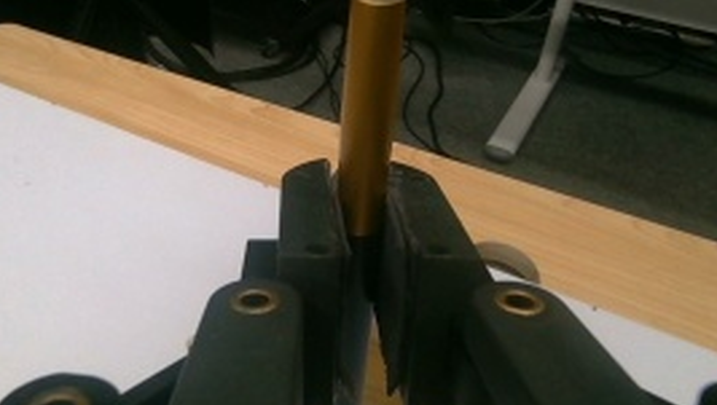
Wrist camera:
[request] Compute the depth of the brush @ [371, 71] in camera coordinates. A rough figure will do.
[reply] 9 cm
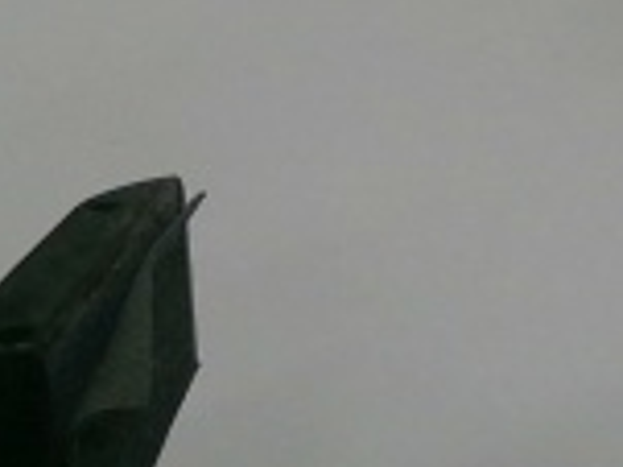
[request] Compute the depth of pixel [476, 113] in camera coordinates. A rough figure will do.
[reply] 27 cm
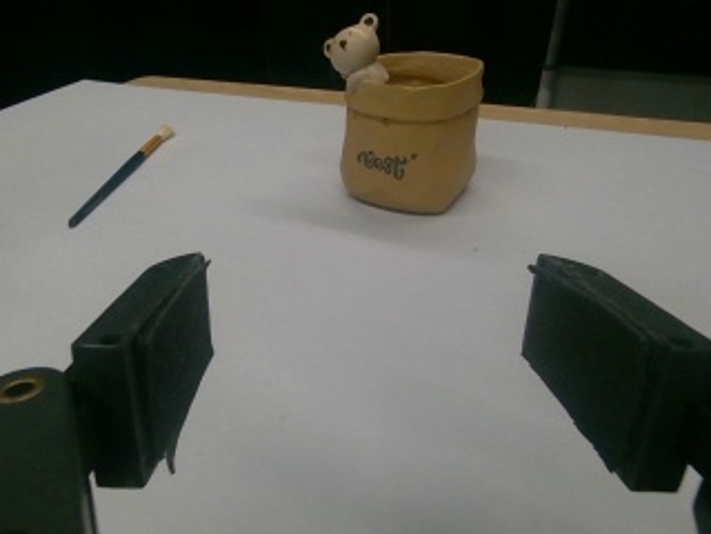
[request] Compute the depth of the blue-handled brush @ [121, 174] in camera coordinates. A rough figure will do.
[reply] 37 cm
